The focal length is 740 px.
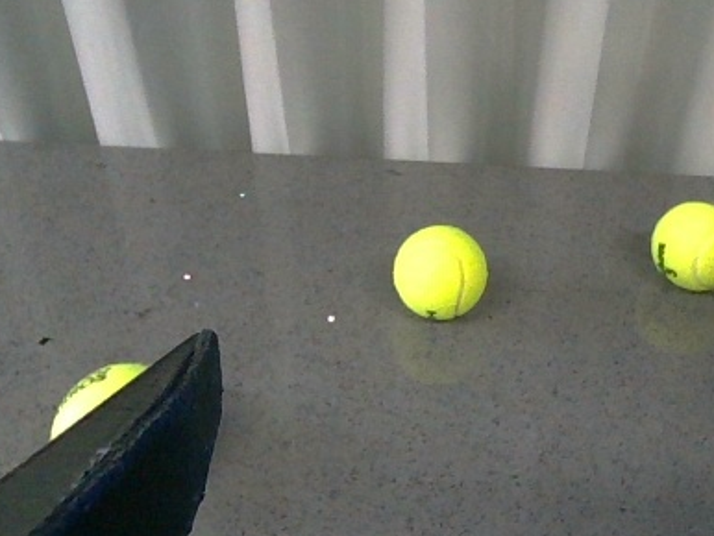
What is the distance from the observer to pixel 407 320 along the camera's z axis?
541mm

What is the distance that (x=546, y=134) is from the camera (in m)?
0.707

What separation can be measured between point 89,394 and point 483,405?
22.8 cm

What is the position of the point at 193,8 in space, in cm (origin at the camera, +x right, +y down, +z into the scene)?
(-15.6, -25.0, 71.5)

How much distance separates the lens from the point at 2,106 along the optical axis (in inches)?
31.28

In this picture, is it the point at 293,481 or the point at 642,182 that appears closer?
the point at 293,481

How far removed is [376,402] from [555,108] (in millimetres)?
364

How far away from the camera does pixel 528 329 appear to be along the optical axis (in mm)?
530

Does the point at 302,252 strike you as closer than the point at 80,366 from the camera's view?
No

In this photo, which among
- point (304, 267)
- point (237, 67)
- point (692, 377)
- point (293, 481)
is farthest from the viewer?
point (237, 67)

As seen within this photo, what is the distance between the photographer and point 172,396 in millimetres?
89

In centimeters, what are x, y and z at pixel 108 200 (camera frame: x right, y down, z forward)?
(-22.0, -6.2, 68.9)

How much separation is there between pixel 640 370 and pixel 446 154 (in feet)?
1.077

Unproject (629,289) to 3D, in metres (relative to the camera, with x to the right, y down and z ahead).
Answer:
(0.215, 0.017, 0.565)

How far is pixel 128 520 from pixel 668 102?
715 mm

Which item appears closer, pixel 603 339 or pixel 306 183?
pixel 603 339

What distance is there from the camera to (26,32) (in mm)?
767

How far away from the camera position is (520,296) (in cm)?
56.2

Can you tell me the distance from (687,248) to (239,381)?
33.5 centimetres

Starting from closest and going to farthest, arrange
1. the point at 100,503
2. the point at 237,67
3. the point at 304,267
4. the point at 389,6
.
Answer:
the point at 100,503, the point at 304,267, the point at 389,6, the point at 237,67

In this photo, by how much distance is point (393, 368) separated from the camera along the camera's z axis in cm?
50.3

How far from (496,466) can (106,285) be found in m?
0.326

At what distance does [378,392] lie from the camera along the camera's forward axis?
48.4 cm
